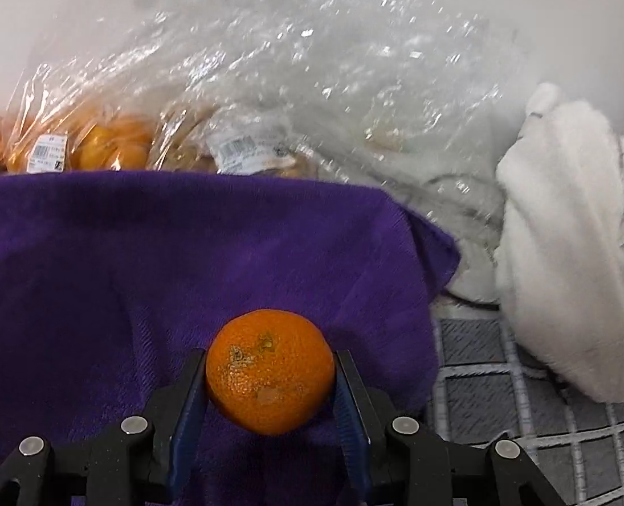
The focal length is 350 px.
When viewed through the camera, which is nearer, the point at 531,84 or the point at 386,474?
the point at 386,474

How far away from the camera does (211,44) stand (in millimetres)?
241

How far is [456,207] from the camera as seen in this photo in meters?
0.240

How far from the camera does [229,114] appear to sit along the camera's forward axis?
8.82 inches

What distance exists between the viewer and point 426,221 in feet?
0.600

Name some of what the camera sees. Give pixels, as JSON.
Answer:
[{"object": "white cloth", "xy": [582, 247]}]

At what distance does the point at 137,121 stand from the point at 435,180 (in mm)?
243

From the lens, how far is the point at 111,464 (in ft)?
0.176

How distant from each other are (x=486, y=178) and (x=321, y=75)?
15.1cm

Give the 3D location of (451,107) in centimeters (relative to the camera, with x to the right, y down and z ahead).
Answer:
(11.1, -11.3, 24.3)

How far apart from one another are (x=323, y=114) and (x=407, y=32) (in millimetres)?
92

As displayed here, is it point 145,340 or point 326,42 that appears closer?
point 145,340

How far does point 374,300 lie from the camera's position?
149 mm

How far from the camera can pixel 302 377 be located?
0.098 metres

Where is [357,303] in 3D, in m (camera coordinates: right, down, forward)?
(0.020, 0.022, 0.154)

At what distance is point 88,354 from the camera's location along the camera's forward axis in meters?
0.134

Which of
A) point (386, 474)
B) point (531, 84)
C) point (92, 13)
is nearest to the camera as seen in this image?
point (386, 474)

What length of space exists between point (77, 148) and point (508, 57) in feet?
1.315
